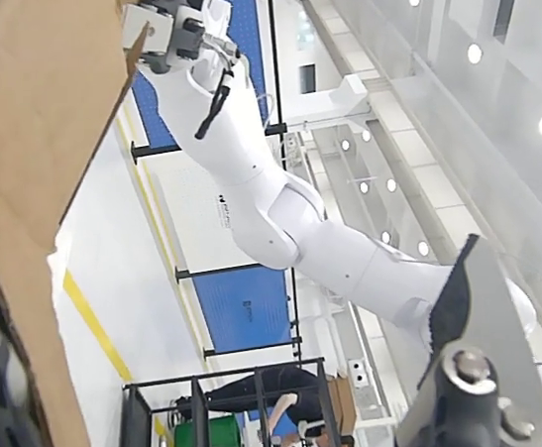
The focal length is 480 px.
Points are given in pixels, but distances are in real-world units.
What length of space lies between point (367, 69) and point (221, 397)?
16.634 feet

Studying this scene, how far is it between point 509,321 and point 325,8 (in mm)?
7310

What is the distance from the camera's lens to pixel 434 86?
5754 mm

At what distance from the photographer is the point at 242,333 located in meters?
4.225

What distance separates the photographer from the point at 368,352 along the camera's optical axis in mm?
5303

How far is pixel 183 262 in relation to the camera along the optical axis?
158.97 inches

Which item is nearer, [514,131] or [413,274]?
[413,274]

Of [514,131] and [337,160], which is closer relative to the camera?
[514,131]

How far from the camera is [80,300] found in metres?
2.106

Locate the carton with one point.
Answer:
[19,106]

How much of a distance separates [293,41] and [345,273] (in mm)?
6408

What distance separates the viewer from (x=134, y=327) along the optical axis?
2.818m

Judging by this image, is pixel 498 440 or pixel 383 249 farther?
pixel 383 249

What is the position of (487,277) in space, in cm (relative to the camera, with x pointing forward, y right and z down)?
(10.9, 4.8, 1.2)

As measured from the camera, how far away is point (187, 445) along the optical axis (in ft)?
9.632

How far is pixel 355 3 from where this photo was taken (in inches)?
259.76

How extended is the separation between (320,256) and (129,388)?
2248 mm

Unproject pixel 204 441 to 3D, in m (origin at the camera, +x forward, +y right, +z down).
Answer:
(2.423, -0.342, 1.127)
